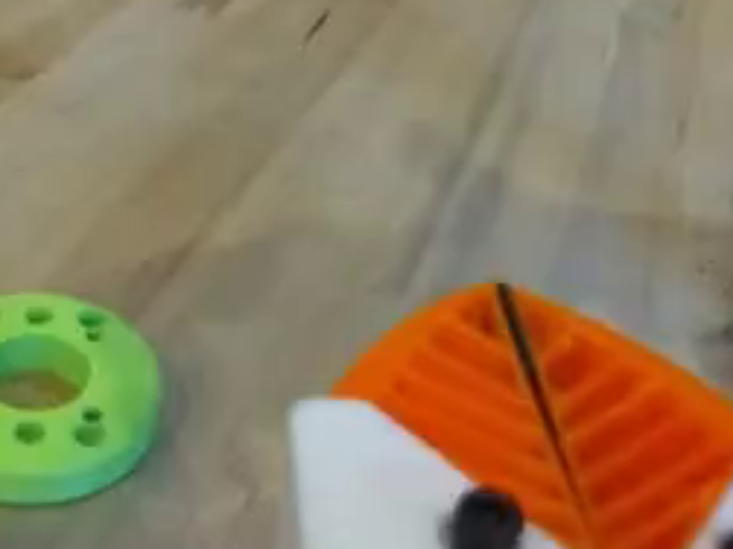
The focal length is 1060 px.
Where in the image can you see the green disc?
(33, 395)

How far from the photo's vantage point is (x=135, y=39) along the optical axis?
0.609 metres

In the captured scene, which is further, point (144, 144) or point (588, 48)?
point (588, 48)

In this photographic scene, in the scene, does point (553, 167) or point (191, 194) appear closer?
point (191, 194)

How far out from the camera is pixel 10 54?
1.845 ft

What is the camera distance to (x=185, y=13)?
25.62 inches

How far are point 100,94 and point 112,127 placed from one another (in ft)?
0.101

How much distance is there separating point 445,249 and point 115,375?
0.638ft

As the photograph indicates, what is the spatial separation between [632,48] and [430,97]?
7.66 inches

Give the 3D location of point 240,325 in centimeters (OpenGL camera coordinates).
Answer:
(-5.2, -2.1, -43.1)

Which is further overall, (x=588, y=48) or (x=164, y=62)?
(x=588, y=48)

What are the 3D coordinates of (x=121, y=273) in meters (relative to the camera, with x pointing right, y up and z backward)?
(-0.103, 0.001, -0.438)

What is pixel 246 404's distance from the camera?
15.56 inches

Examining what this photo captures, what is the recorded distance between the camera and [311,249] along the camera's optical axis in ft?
1.582

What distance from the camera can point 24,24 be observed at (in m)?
0.593

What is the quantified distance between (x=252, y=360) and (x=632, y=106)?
1.180ft

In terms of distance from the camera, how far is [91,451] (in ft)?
1.103

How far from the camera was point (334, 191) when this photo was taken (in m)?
0.527
